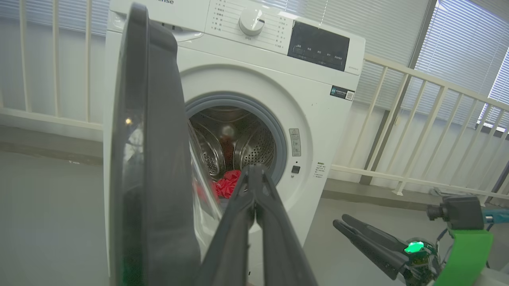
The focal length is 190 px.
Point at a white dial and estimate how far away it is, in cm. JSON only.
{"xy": [251, 21], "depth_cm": 40.9}
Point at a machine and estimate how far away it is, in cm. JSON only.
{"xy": [269, 64], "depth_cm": 44.2}
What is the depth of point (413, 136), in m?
1.350
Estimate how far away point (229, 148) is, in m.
0.857
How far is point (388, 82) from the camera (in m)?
1.259
